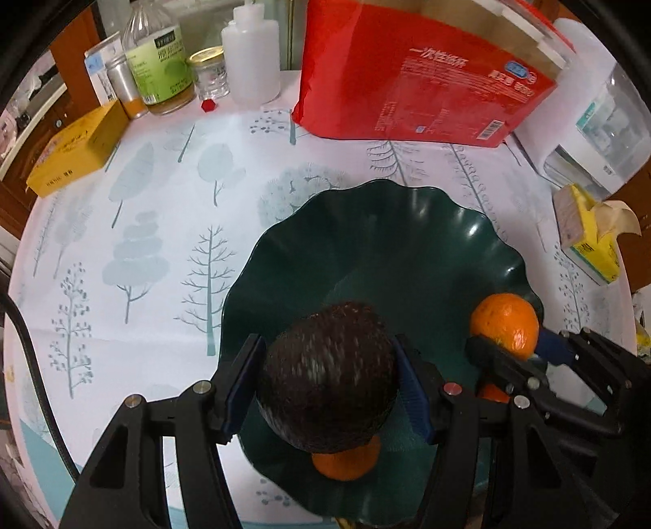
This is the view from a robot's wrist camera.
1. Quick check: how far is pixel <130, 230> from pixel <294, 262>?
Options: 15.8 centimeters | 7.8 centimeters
15.8 centimeters
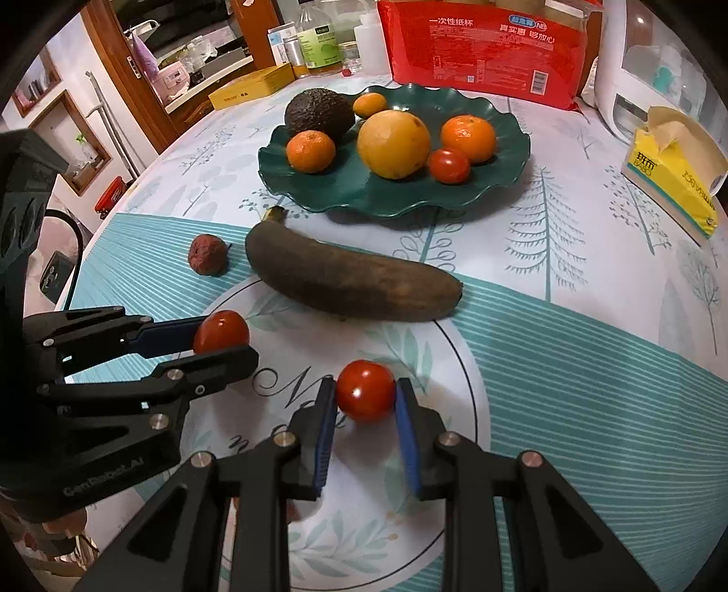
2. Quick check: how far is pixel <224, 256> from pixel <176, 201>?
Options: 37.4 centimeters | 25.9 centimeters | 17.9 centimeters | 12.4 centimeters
17.9 centimeters
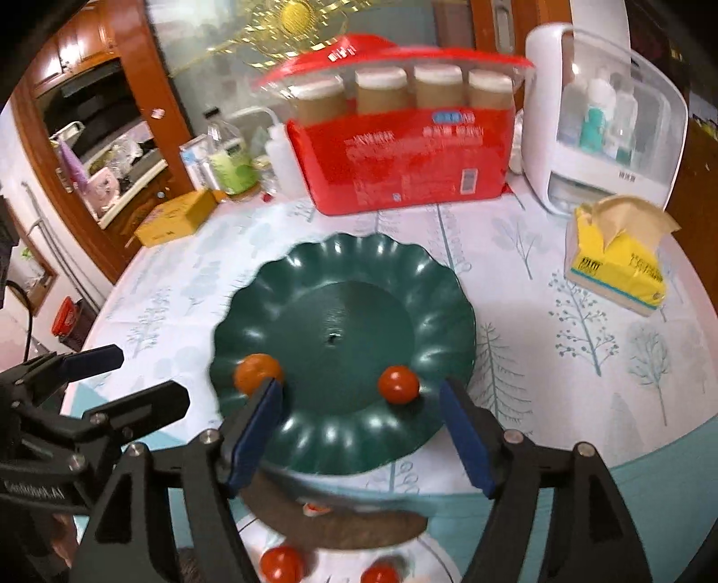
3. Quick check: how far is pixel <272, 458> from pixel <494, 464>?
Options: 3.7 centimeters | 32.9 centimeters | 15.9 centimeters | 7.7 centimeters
15.9 centimeters
